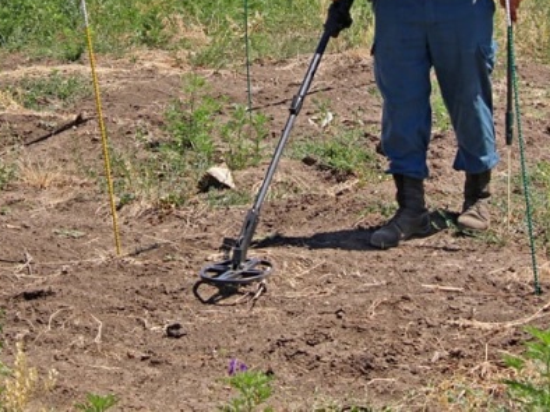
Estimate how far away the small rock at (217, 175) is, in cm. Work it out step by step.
Edges: (197, 186), (236, 186)
Physical size ≈ 19.6 cm
Size in pixels = 236 − 197 = 39 px
Focal length ≈ 1170 px
Distance = focal length × physical size / size in pixels = 1170 × 19.6 / 39 = 588.0 cm
